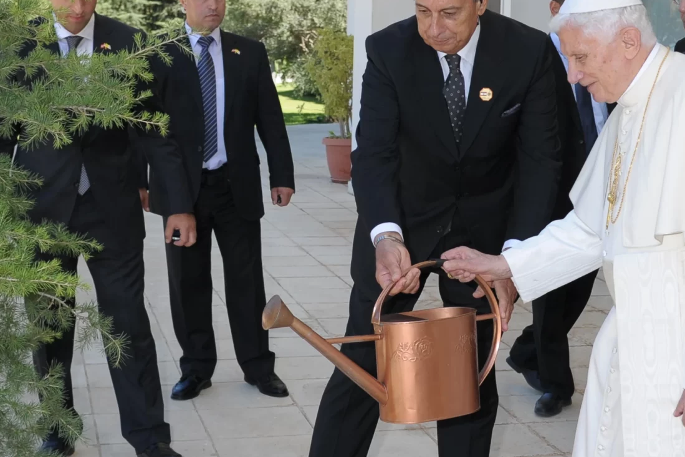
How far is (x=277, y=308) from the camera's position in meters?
3.05

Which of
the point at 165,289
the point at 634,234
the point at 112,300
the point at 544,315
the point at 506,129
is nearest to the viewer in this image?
the point at 634,234

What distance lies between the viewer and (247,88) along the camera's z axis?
6.23 m

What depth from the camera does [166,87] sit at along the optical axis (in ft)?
18.8

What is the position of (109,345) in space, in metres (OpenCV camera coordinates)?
(-0.62, 0.31, 3.44)

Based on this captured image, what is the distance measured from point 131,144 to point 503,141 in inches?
68.0

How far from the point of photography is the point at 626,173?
3099mm

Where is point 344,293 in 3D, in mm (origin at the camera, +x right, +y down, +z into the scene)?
(20, 445, 8747)

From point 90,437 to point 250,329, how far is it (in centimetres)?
107

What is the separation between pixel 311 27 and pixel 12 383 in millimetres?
29309

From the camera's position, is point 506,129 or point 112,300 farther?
point 112,300

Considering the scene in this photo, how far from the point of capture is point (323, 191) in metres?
14.7

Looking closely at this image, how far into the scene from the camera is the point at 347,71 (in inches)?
577

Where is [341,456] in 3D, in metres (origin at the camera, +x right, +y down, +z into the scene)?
(0.00, 0.73, 4.07)

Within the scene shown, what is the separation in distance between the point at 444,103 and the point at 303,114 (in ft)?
96.5

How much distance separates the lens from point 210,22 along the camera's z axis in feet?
20.0

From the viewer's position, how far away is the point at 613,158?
10.6 feet

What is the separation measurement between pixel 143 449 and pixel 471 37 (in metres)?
2.21

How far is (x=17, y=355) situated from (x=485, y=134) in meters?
1.60

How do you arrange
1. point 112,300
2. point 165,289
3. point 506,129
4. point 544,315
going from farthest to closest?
point 165,289, point 544,315, point 112,300, point 506,129

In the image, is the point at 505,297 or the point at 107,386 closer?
the point at 505,297

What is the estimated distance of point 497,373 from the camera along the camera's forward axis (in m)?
6.83
